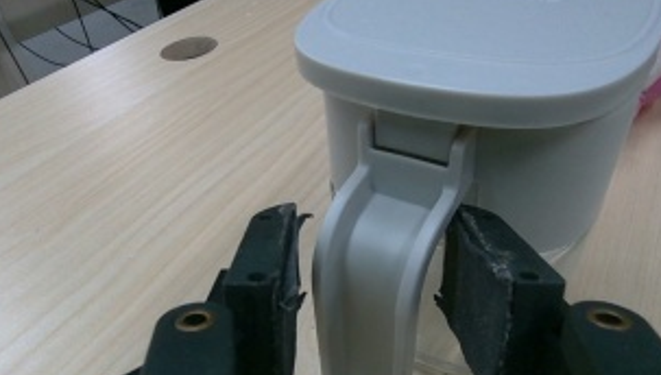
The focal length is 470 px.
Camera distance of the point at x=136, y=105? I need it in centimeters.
33.7 centimeters from the camera.
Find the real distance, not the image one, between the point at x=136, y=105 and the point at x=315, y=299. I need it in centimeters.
My estimate is 29.4 centimeters.
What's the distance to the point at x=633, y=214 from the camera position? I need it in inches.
I'd estimate 8.2 inches.
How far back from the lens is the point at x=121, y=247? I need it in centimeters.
Depth: 22.3 centimeters.
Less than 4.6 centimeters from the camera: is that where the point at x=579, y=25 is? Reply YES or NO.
NO.
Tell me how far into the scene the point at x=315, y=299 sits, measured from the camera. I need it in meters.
About 0.087 meters from the camera.
